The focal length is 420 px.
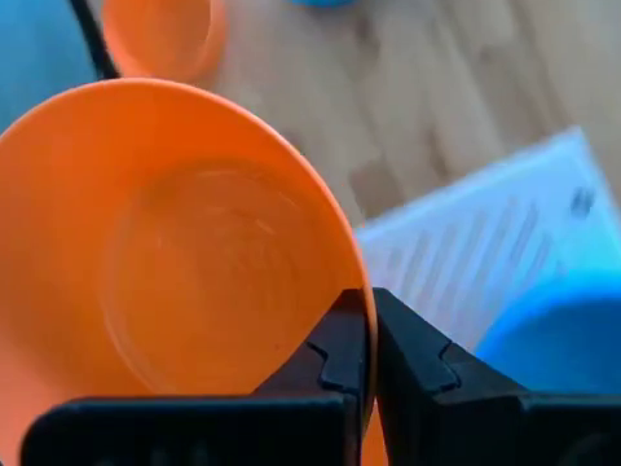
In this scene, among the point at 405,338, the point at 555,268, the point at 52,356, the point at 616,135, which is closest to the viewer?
the point at 405,338

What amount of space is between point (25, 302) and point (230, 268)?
6.4 centimetres

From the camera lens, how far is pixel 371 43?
1.202 ft

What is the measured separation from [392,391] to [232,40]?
0.407 meters

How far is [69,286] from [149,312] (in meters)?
0.027

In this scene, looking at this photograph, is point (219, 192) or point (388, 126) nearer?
point (219, 192)

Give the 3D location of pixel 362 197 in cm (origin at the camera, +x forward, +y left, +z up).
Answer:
(38.6, -4.8, 3.3)

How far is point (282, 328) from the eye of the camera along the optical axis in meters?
0.141

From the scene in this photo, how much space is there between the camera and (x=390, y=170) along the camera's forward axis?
37.4cm

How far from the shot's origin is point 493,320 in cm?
21.1

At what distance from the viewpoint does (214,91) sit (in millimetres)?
426

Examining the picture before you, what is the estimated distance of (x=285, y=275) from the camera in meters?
0.138

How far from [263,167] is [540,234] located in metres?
0.146

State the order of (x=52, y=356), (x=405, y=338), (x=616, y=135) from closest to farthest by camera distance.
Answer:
(x=405, y=338) < (x=52, y=356) < (x=616, y=135)

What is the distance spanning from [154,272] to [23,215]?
41 millimetres

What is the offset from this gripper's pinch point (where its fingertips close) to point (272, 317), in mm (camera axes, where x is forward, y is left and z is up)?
(33, 28, -9)

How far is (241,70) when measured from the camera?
412mm

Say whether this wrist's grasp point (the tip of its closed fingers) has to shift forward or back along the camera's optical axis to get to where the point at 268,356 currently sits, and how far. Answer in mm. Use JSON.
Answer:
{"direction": "forward", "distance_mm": 34}

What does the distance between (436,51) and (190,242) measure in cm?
29.6

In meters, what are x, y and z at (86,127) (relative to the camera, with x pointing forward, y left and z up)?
(0.117, 0.061, 0.029)

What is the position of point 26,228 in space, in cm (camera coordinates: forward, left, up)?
(13.0, 8.5, 0.1)

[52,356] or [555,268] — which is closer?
[52,356]

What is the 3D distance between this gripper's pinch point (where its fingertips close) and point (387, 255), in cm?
12.1

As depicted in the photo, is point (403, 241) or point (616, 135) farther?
point (616, 135)

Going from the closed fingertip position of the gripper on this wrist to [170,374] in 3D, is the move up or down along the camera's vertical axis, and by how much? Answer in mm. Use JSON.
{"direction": "down", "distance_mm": 31}

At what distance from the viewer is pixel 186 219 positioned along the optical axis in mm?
143

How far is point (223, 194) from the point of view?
0.138 metres
